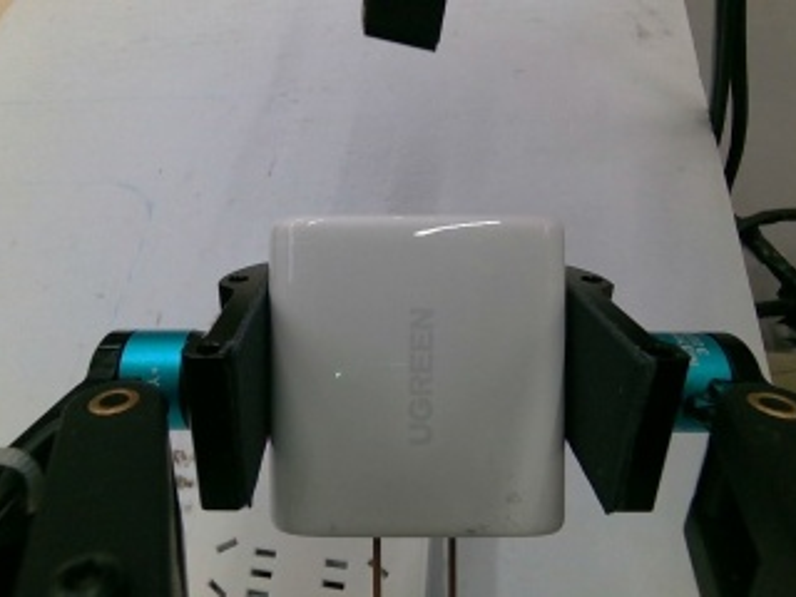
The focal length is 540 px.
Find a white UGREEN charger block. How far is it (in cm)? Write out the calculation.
Position in the image: (416, 304)
Edges: (417, 217), (417, 536)
Apparent span = 536 - 217 = 319 px
Real span ≈ 5.4 cm
Distance = focal length · real span / apparent span = 540 · 5.4 / 319 = 9.1 cm
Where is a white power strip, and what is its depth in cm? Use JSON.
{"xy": [249, 560], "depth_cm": 18.5}
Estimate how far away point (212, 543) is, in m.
0.19
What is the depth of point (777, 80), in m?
1.11
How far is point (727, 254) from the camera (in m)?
0.25
